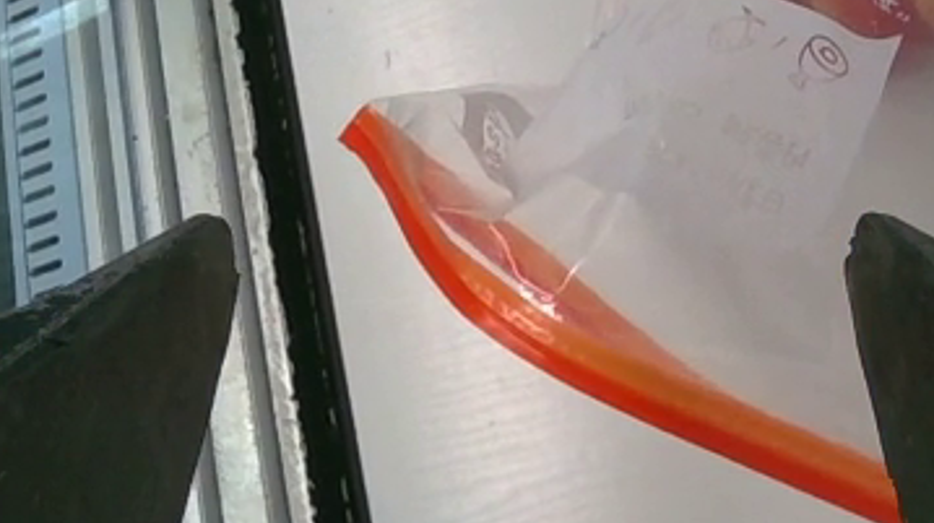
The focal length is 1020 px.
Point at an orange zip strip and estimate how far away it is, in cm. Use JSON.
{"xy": [581, 339], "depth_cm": 20.0}
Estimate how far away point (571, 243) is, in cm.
20.7
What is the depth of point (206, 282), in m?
0.13
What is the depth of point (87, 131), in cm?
44.3
